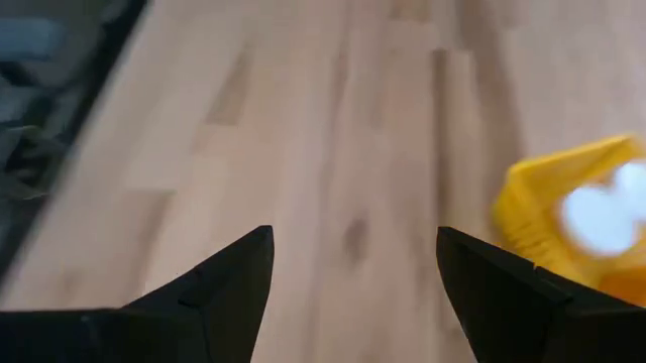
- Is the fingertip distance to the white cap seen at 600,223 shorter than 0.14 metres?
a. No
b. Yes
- a
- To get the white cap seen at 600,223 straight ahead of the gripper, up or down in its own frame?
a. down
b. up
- a
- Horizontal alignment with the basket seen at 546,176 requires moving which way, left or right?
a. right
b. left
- a
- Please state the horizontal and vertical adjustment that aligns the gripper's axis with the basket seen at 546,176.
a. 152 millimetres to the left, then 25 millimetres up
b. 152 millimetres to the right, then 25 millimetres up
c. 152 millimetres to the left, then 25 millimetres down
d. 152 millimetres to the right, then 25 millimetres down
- d
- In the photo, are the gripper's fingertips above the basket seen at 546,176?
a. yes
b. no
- b
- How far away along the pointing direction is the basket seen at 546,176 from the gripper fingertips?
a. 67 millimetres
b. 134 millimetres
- b
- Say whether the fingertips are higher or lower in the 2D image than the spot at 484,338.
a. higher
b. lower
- a
